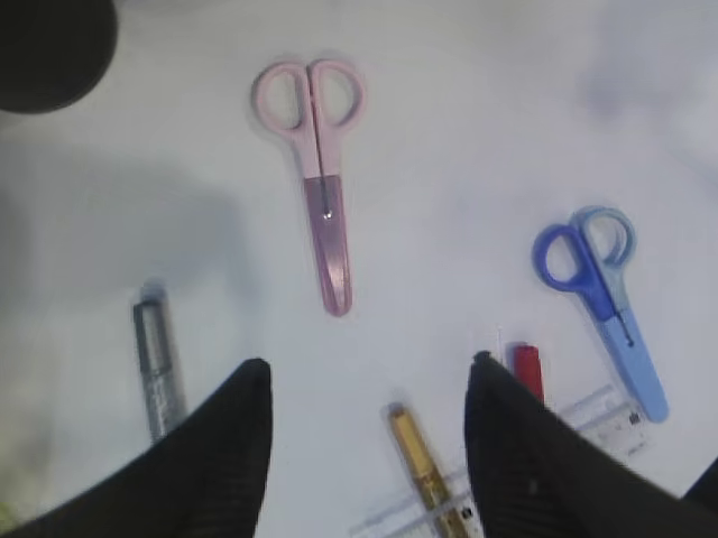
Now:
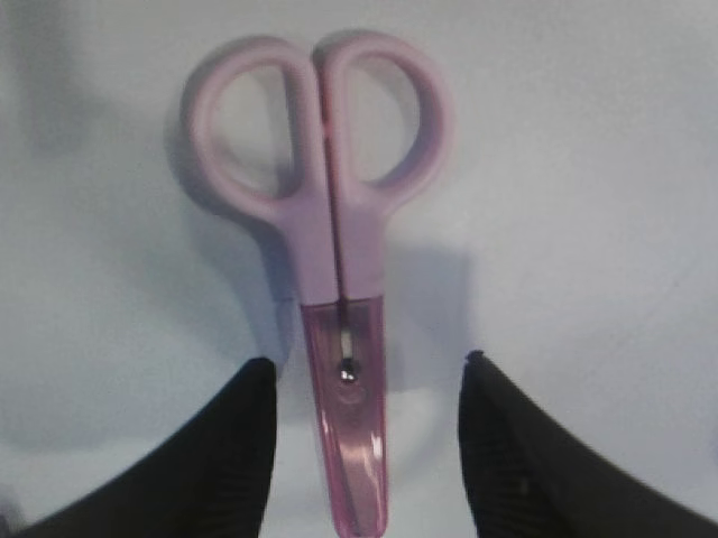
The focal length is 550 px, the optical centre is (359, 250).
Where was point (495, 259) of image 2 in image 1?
[394, 160]
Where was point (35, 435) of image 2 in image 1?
[178, 246]
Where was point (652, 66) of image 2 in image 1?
[455, 70]
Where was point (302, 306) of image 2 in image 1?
[303, 179]
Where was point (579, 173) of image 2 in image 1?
[429, 118]
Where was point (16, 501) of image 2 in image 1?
[166, 283]
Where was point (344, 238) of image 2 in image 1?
[322, 148]
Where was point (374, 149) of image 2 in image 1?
[334, 108]
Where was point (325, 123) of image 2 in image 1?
[311, 96]
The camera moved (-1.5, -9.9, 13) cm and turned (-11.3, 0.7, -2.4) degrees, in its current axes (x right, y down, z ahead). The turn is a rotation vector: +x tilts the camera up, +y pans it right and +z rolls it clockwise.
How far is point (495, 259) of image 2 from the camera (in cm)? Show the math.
Same point in image 1: (394, 160)
Lens distortion: small
Without the rotation = (394, 160) rotated by (11.3, -0.7, 2.4) degrees = (395, 45)
Disparity in y = 45 - 259 = -214 px
Pixels from centre = 45 - 250 = -205 px
Depth = (focal length · move down - pixels from centre · move ahead) / disparity = (550 · (-9.9) - (-205) · 13) / (-214) = (-5445 - (-2665)) / (-214) = -2780 / (-214) = 13.0 cm
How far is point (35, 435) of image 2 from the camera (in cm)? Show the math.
Same point in image 1: (178, 246)
Lens distortion: small
Without the rotation = (178, 246) rotated by (11.3, -0.7, 2.4) degrees = (169, 128)
Disparity in y = 128 - 435 = -307 px
Pixels from centre = 128 - 250 = -122 px
Depth = (focal length · move down - pixels from centre · move ahead) / disparity = (550 · (-9.9) - (-122) · 13) / (-307) = (-5445 - (-1586)) / (-307) = -3859 / (-307) = 12.6 cm
